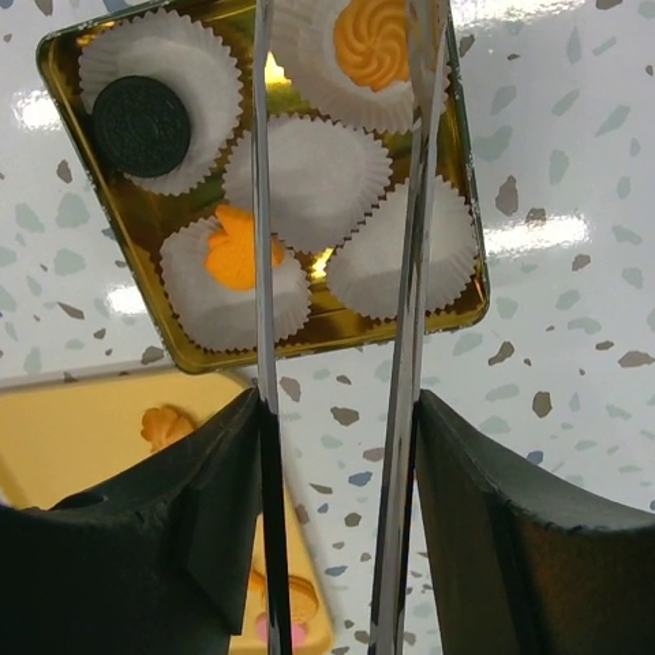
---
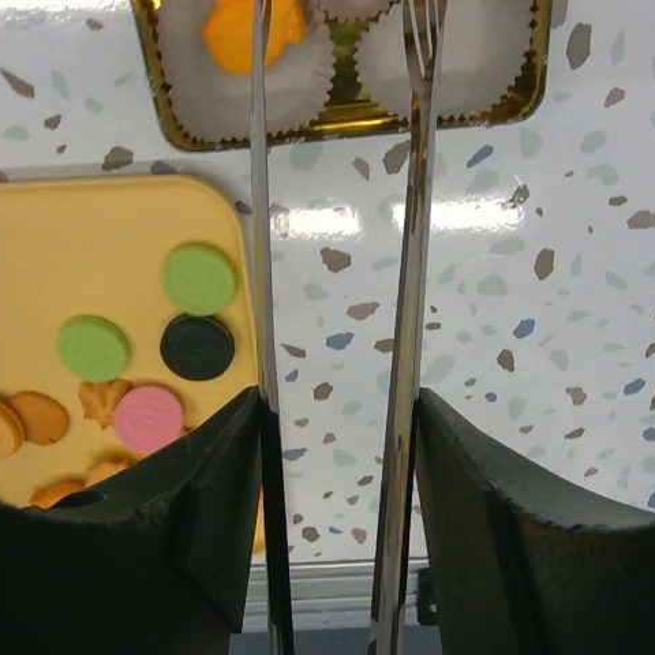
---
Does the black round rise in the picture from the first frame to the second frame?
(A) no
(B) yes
A
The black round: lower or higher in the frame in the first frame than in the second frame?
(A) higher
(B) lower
A
